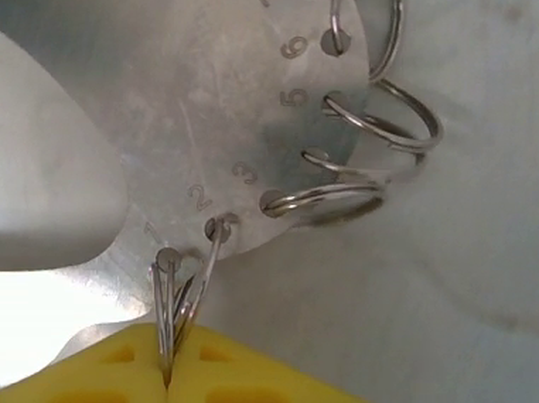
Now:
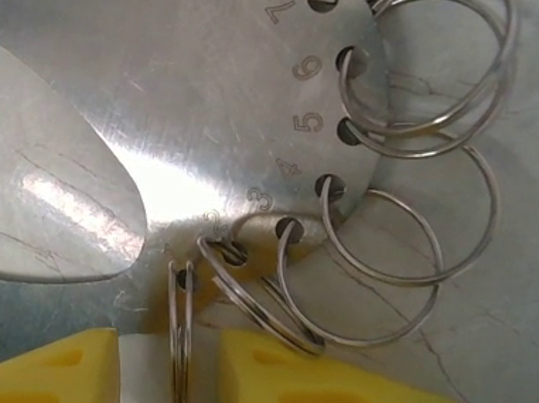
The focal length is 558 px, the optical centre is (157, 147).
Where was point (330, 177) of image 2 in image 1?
moved
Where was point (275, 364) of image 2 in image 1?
on the gripper
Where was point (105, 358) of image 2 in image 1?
on the gripper
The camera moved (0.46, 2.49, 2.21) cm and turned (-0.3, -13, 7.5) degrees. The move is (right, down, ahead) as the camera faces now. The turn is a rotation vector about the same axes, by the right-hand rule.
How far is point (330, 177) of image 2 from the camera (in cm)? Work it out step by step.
Same point in image 1: it moved, so can't triangulate
Depth by eye ~ 8.3 cm
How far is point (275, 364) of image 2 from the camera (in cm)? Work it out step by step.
Same point in image 1: it moves with the camera, so can't triangulate
Depth by eye ~ 7.6 cm
